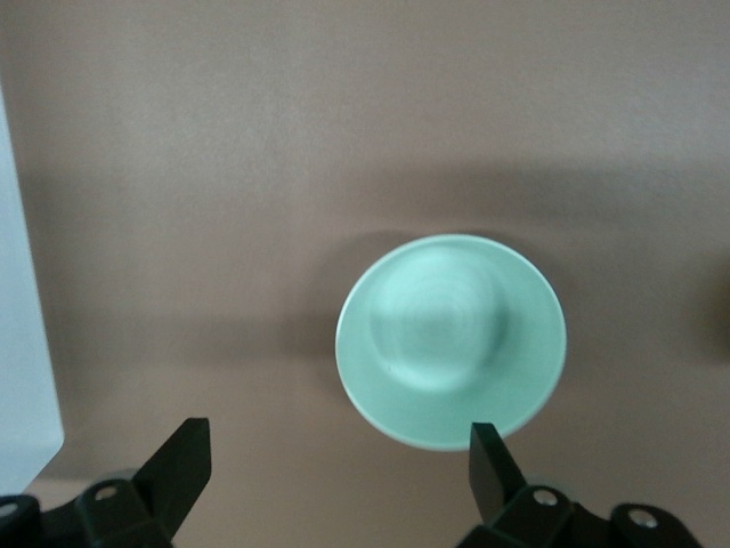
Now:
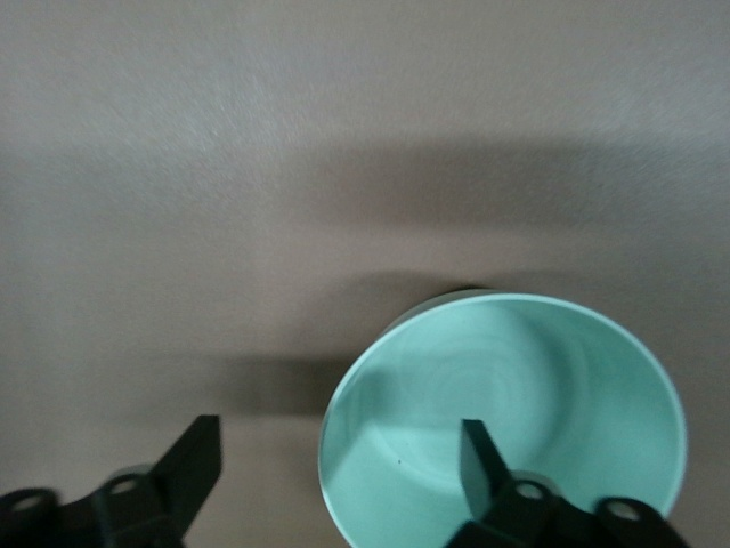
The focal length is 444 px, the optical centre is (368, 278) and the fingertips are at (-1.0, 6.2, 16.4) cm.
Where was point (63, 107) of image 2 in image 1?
[164, 121]
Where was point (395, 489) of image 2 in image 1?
[389, 385]
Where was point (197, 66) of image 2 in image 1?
[255, 94]
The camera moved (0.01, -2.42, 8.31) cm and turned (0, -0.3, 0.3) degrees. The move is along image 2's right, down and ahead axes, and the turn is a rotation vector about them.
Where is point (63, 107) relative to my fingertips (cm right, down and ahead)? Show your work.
Same point in image 1: (164, 121)
Lens distortion: small
Without the rotation = (164, 121) rotated by (0, 0.3, -0.3) degrees = (166, 122)
Disparity in x = 166 - 63 = 103 px
Pixels from centre = 166 - 368 = -202 px
Depth = (focal length × move right - pixels from centre × move ahead) / disparity = (444 × 0.01 - (-202) × 8.31) / 103 = (4.44 - (-1678.62)) / 103 = 1683.06 / 103 = 16.3 cm
Right of the camera ≈ -11.4 cm
Down from the camera ≈ -6.4 cm
Offset = (right, down, depth) - fingertips = (-11.4, -6.4, 16.3) - (-1.0, 6.2, 16.4) = (-10.4, -12.6, -0.1) cm
Would closing now pinch that exact spot? no
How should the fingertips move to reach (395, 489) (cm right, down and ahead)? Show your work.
Same point in image 1: (389, 385)
Lens distortion: small
Without the rotation = (389, 385) rotated by (0, 0.3, -0.3) degrees = (392, 385)
Disparity in y = 385 - 489 = -104 px
Pixels from centre = 385 - 278 = 107 px
Depth = (focal length × move down - pixels from centre × move ahead) / disparity = (444 × (-2.42) - 107 × 8.31) / (-104) = (-1074.48 - 889.17) / (-104) = -1963.65 / (-104) = 18.9 cm
Right of the camera = (x - centre x) × depth / focal length = (395 - 368) × 18.9 / 444 = 1.1 cm
Down from the camera = (y - centre y) × depth / focal length = (489 - 278) × 18.9 / 444 = 9.0 cm
Offset = (right, down, depth) - fingertips = (1.1, 9.0, 18.9) - (-1.0, 6.2, 16.4) = (2.1, 2.8, 2.5) cm
Would closing now pinch that exact spot? no
